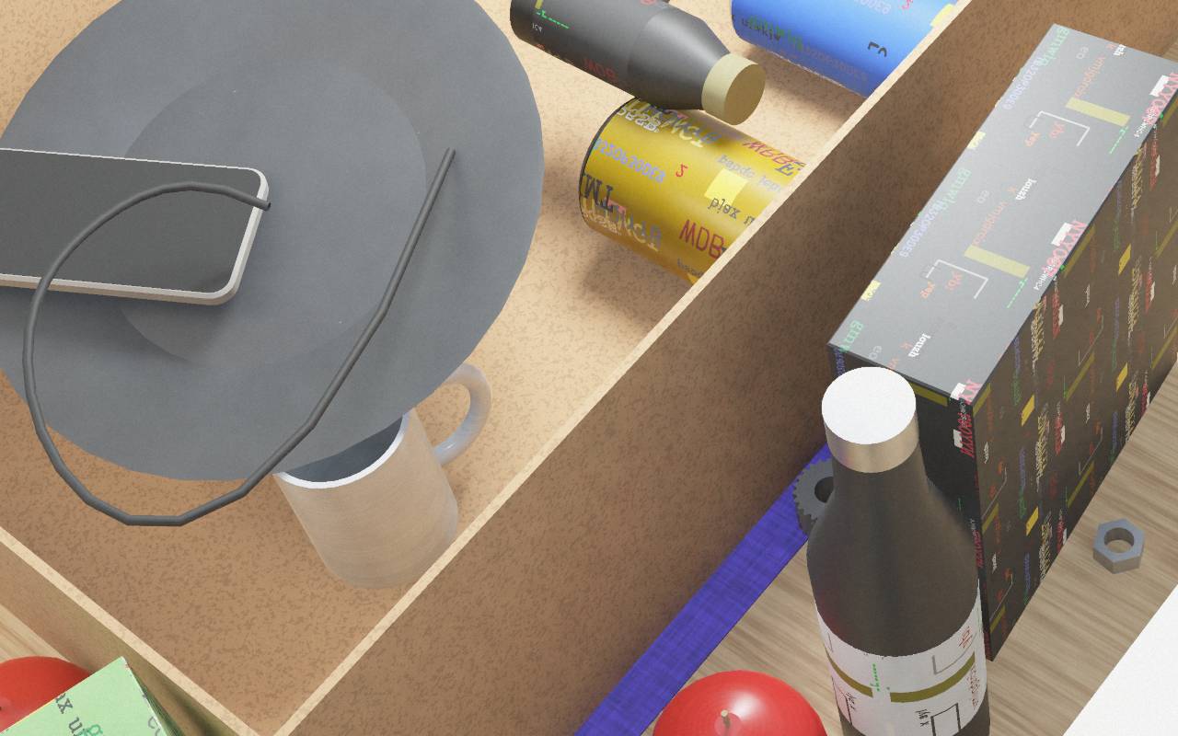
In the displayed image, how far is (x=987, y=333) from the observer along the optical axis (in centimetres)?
72.6

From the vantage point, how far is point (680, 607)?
0.900 m

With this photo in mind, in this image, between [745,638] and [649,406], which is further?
[745,638]

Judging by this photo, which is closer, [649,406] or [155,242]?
[649,406]

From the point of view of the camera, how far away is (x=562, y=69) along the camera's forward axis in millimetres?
1104

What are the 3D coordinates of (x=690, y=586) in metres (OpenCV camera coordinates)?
(0.044, 0.094, 0.898)

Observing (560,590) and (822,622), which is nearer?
(822,622)

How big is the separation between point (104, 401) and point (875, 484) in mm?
383

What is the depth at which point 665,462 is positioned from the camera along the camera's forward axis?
828mm

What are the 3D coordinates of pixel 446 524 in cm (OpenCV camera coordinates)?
(-6.4, 7.0, 93.4)

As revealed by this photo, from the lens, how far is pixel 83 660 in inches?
35.36

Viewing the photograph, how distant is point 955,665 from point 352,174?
1.170ft

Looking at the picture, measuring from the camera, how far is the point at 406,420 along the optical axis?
2.888 feet

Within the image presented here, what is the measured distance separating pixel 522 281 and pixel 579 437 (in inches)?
10.54

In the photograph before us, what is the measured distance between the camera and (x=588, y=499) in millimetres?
794

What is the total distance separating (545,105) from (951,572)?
0.450 meters

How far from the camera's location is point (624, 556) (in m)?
0.838
